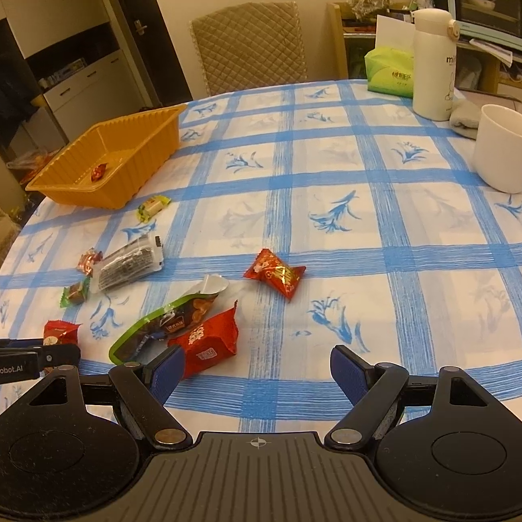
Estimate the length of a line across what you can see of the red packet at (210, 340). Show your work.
Actual size: about 3.0 cm
Endpoints: (201, 324), (222, 360)
Size in pixels = sqrt((222 - 201)^2 + (360 - 324)^2) = 42 px
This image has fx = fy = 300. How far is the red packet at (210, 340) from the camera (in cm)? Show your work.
Depth = focal length * actual size / size in pixels = 300 * 3.0 / 42 = 21.4 cm
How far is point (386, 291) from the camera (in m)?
0.224
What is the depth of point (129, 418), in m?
0.067
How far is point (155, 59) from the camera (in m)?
2.426
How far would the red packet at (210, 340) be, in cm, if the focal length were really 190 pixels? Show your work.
Depth = focal length * actual size / size in pixels = 190 * 3.0 / 42 = 13.6 cm
